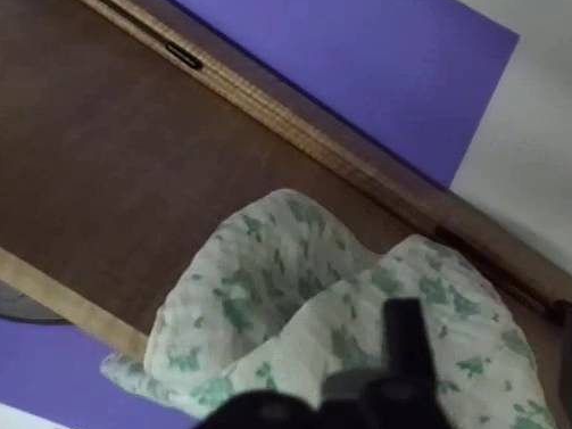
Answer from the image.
1. So which is further, the surface at [415, 403] or the surface at [71, 203]?
surface at [71, 203]
2. The surface at [544, 242] and the surface at [102, 274]: which is further from the camera?
surface at [544, 242]
3. Could you estimate how far the surface at [383, 138] is from the camera in centimetres? A rough figure will do.
51
4. Which is at less depth: the surface at [57, 105] or the surface at [17, 374]?
surface at [57, 105]
5. How far is the surface at [71, 203] from the surface at [415, 403] in centimetres? A rough figure will do.
19
